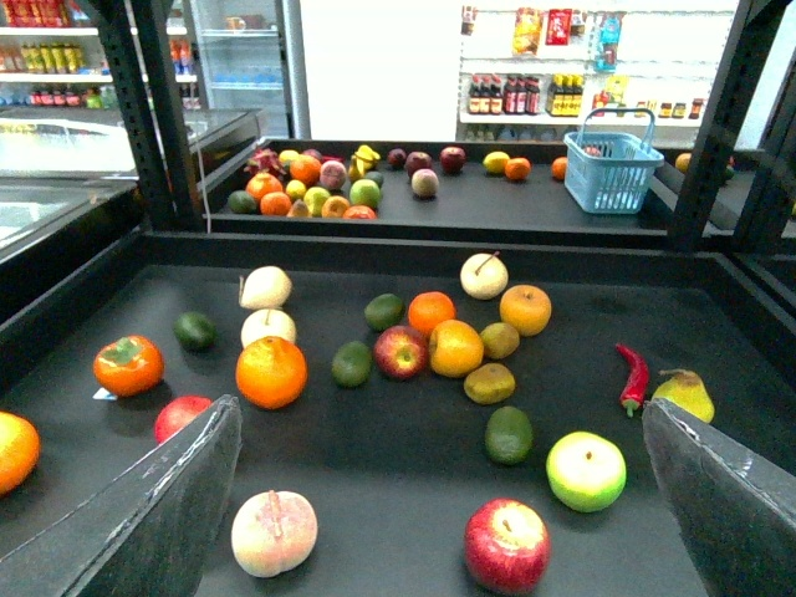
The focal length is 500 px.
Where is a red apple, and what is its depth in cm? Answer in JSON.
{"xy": [506, 540], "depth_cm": 45.7}
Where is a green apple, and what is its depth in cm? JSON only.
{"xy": [587, 473], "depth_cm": 53.6}
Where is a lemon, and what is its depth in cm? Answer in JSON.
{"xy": [495, 161], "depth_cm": 164.7}
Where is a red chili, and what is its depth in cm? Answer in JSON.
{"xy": [631, 398], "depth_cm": 68.9}
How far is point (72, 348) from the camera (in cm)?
81.9
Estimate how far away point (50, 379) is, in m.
0.752
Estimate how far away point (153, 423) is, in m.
0.676
